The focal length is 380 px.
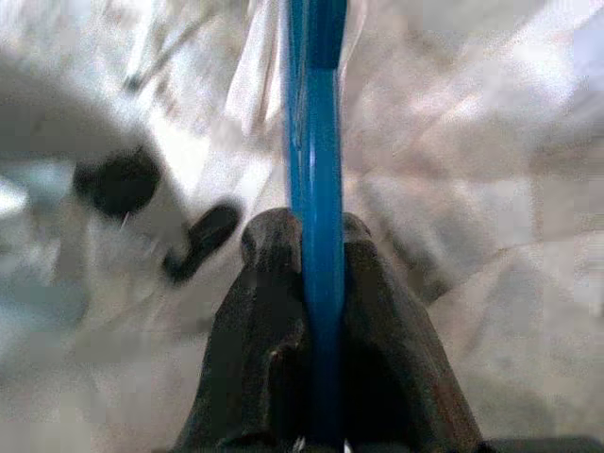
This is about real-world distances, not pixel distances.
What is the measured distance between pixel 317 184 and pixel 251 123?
29.40 inches

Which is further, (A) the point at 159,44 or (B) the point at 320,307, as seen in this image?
(A) the point at 159,44

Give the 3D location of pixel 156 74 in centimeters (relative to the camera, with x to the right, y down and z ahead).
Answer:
(-32.7, -33.2, 83.1)

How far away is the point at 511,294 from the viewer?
0.651 meters

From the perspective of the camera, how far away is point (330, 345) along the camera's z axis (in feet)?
0.203

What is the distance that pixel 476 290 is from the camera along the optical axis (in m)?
0.659

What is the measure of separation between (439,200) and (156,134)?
1.908ft

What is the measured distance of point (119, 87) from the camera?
83.2 cm

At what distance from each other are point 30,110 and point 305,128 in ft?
0.987

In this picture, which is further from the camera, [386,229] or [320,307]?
[386,229]

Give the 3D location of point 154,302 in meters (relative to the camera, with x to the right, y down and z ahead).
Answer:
(-0.286, 0.146, 0.720)

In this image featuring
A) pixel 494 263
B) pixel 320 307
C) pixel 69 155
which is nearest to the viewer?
pixel 320 307

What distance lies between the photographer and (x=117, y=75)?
2.759 feet

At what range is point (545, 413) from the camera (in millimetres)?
604

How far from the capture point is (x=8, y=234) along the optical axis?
0.799 m

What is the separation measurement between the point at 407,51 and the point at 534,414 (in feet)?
2.305

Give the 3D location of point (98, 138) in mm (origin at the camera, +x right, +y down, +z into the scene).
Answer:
(-190, -80, 348)

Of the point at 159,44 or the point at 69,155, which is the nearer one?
the point at 69,155

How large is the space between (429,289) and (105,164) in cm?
53.6

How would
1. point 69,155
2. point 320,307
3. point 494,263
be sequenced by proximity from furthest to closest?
1. point 494,263
2. point 69,155
3. point 320,307

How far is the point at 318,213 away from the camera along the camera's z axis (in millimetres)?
64

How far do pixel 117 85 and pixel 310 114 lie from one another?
3.015ft

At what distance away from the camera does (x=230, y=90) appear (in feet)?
2.625
